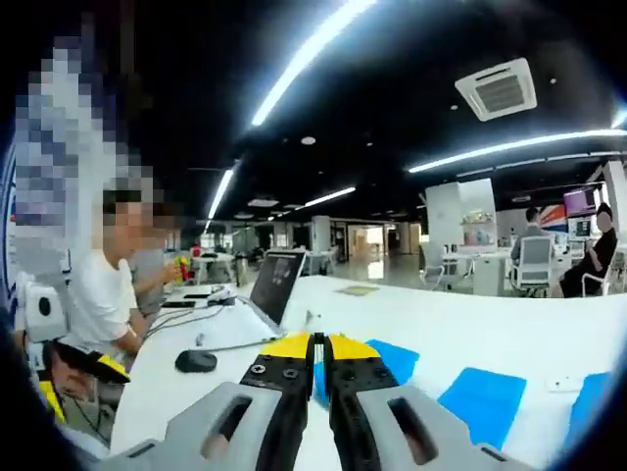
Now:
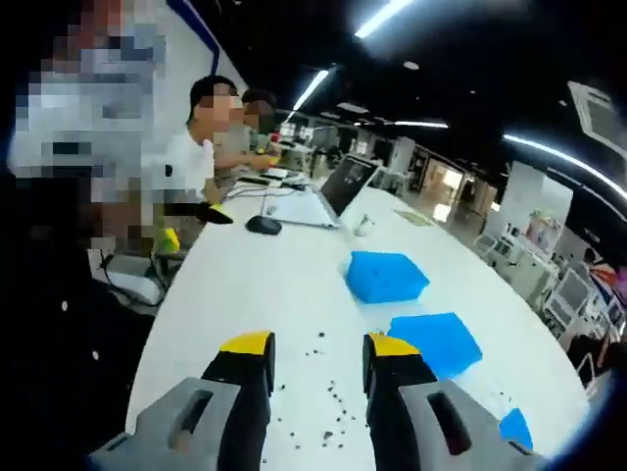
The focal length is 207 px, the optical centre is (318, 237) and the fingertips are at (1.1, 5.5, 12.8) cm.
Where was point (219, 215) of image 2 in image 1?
[120, 375]
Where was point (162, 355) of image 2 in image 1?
out of view
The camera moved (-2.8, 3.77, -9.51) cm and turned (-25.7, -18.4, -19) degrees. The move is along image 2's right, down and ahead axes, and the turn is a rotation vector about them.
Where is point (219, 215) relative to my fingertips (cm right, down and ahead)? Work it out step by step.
Same point in image 1: (120, 375)
Lens distortion: too large to triangulate
Depth by eye ≈ 30.4 cm
Right of the camera ≈ -15.8 cm
Down from the camera ≈ -3.5 cm
Offset = (right, down, depth) - fingertips = (-15.8, -3.5, 30.4) - (1.1, 5.5, 12.8) = (-16.9, -9.0, 17.6) cm
Between the fingers? no
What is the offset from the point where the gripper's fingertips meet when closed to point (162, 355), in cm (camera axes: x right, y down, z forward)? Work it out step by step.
Same point in image 1: out of view, so can't triangulate
Depth by eye ≈ 18.1 cm
Right of the camera ≈ -20.8 cm
Down from the camera ≈ 15.7 cm
Offset = (right, down, depth) - fingertips = (-20.8, 15.7, 18.1) - (1.1, 5.5, 12.8) = (-21.9, 10.2, 5.3) cm
Between the fingers? no
